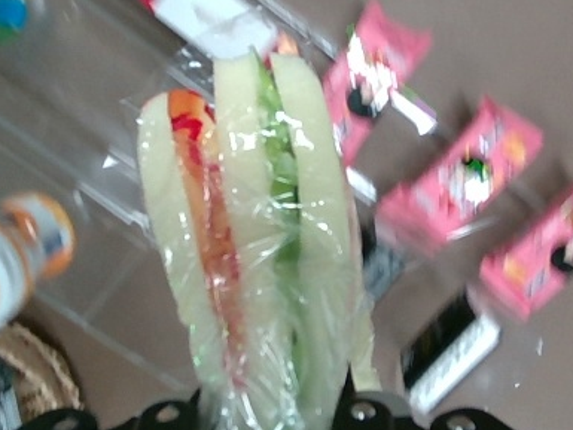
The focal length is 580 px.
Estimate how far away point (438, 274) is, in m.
0.52
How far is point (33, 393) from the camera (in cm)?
47.3
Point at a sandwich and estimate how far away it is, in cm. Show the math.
Location: (255, 253)
Edge pixels: (178, 304), (362, 272)
Apparent size = sqrt((362 - 178)^2 + (304 - 272)^2) = 187 px
True size ≈ 4.7 cm
Distance from the camera = focal length * true size / apparent size = 580 * 4.7 / 187 = 14.6 cm
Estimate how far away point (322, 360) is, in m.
0.13
